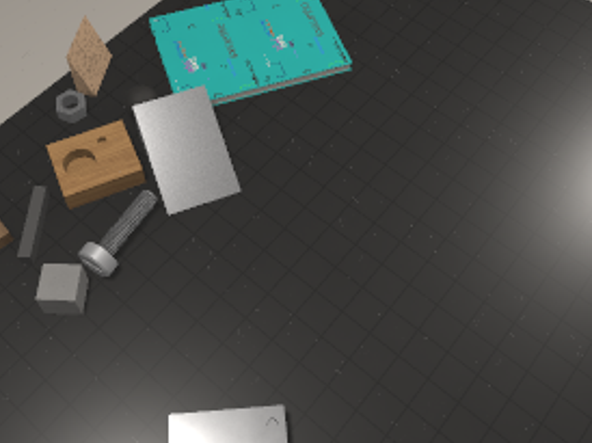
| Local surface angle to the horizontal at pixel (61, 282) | 0° |
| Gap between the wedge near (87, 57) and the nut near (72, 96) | 9 mm |
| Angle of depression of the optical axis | 62° |
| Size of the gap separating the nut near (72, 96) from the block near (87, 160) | 37 mm |
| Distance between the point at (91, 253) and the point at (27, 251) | 74 mm |
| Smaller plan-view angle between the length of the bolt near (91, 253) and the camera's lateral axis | 59° |
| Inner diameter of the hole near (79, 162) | 35 mm |
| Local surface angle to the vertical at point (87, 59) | 18° |
